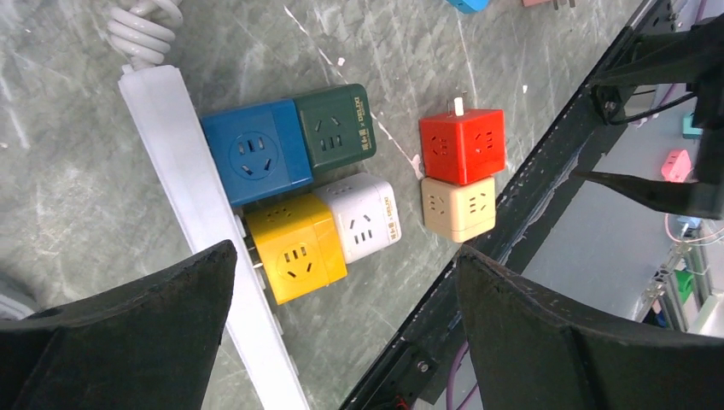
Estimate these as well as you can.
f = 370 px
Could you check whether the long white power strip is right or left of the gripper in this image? left
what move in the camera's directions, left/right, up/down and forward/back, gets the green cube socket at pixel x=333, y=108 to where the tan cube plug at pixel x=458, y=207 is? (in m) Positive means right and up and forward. (0.113, -0.070, 0.090)
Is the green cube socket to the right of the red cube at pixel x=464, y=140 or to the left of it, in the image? left
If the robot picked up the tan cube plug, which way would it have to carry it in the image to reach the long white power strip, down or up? up
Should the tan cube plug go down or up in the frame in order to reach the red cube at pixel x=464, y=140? up
